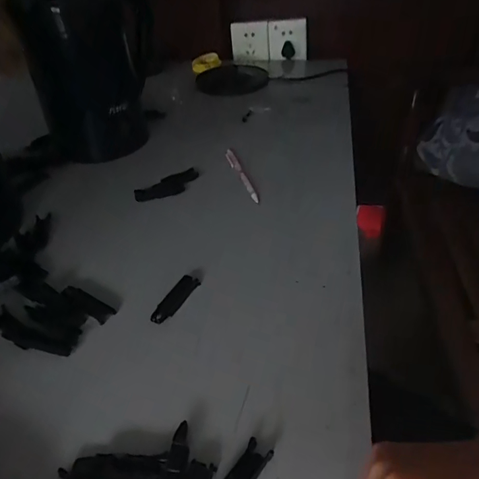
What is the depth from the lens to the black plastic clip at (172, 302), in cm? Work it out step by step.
Opposite edges: (194, 278), (154, 322)
Real size parallel to the image plane ~ 5.8 cm
Size in the image = sqrt((194 - 154)**2 + (322 - 278)**2) = 59 px
Focal length ~ 450 px
Depth = focal length * real size / size in the image = 450 * 5.8 / 59 = 44.2 cm
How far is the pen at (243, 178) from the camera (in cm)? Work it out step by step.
Opposite edges: (226, 149), (257, 203)
Real size parallel to the image plane ~ 8.6 cm
Size in the image = sqrt((257 - 226)**2 + (203 - 149)**2) = 62 px
Depth = focal length * real size / size in the image = 450 * 8.6 / 62 = 62.4 cm
